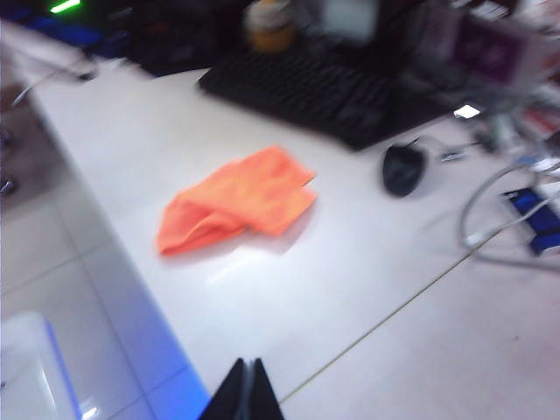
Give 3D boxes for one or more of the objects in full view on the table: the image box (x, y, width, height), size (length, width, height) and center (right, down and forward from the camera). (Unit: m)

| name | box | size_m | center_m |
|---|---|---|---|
| orange cloth | [157, 146, 159, 109] | [0.236, 0.140, 0.040] | [-0.049, -0.006, 0.548] |
| black computer mouse | [382, 145, 45, 52] | [0.078, 0.056, 0.034] | [0.178, -0.053, 0.577] |

